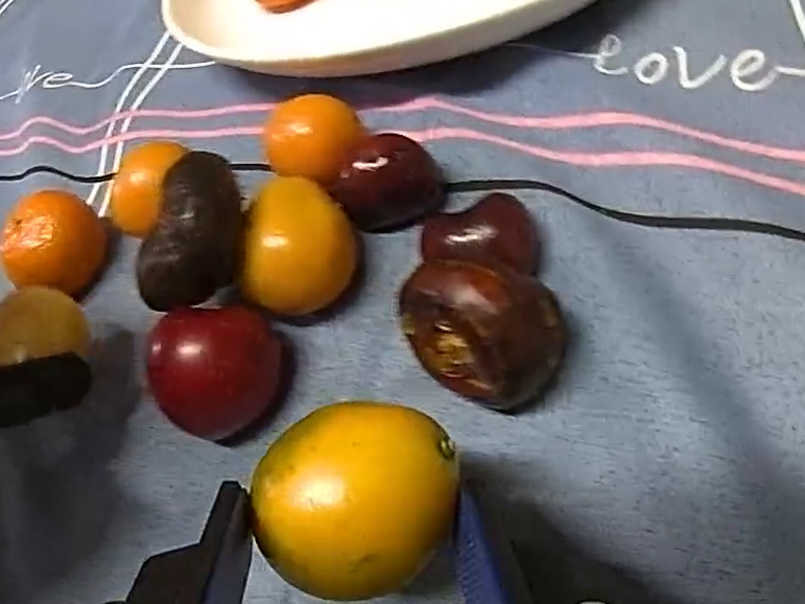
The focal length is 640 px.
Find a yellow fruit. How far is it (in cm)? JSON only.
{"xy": [356, 490], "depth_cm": 10.8}
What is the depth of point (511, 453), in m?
0.157
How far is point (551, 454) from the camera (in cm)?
15.3
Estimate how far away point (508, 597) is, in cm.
8.4
